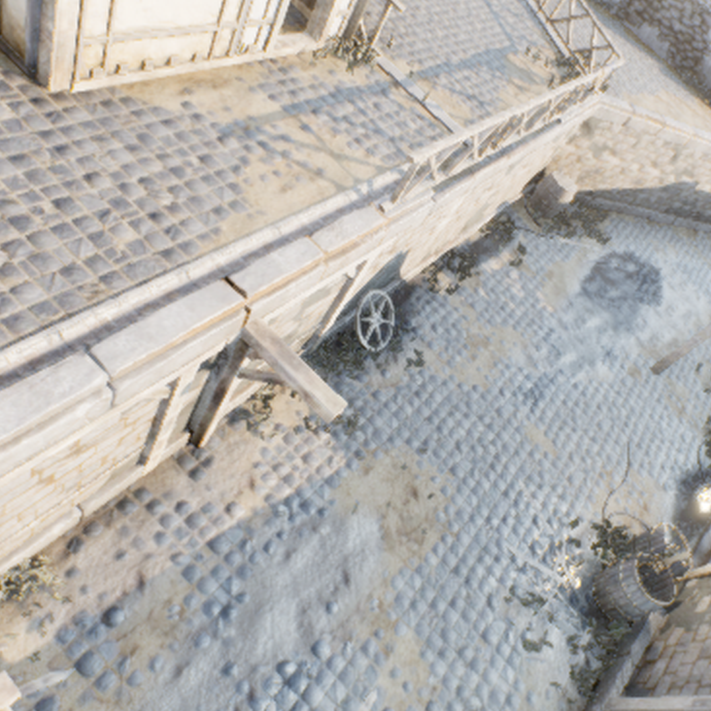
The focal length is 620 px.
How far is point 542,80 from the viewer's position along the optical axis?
15.2 metres

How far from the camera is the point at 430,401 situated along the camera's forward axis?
1206 centimetres

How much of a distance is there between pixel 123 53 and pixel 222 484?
19.6 ft

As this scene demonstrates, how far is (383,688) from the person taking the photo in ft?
28.6

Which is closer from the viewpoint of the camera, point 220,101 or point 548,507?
point 220,101

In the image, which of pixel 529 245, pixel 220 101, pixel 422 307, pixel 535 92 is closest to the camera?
pixel 220 101

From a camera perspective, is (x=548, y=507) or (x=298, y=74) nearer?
(x=298, y=74)

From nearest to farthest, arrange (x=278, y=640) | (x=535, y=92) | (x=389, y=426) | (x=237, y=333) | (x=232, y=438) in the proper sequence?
1. (x=237, y=333)
2. (x=278, y=640)
3. (x=232, y=438)
4. (x=389, y=426)
5. (x=535, y=92)

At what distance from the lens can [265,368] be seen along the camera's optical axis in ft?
33.8

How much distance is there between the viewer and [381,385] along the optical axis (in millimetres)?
11794

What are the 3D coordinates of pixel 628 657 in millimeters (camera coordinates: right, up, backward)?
(4618, -5077, -10071)

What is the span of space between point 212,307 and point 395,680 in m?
5.85

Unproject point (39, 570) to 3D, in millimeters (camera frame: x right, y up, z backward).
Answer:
(-3732, -2579, -8031)

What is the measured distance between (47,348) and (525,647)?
821 centimetres

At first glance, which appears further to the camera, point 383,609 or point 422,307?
point 422,307

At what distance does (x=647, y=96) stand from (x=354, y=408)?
576 inches

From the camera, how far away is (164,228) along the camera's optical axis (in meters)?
7.42

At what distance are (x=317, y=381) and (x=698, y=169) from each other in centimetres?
1817

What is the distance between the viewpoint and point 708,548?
497 inches

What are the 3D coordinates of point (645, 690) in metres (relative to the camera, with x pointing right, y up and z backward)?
(4.55, -5.22, -9.30)

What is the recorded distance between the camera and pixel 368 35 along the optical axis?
1207 cm

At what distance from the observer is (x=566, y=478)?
12.4 meters

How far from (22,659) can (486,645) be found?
20.5 feet
